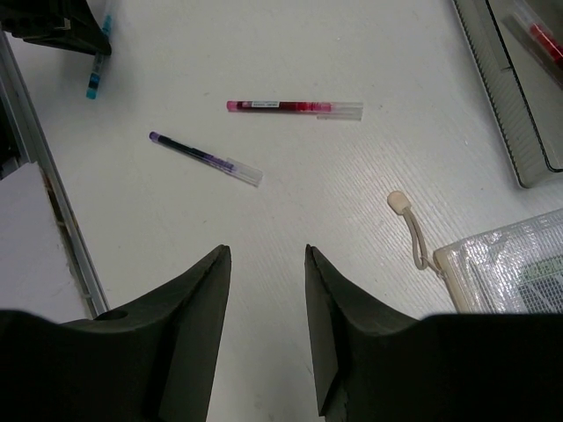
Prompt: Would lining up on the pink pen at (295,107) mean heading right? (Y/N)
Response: Y

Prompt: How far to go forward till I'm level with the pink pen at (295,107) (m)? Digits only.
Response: 0.222

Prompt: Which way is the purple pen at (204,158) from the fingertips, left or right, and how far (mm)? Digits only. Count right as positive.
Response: -76

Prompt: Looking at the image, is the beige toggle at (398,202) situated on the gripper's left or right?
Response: right

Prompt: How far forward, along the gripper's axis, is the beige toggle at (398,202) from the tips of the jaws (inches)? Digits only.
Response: 4.8

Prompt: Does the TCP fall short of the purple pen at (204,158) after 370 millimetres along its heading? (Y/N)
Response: N

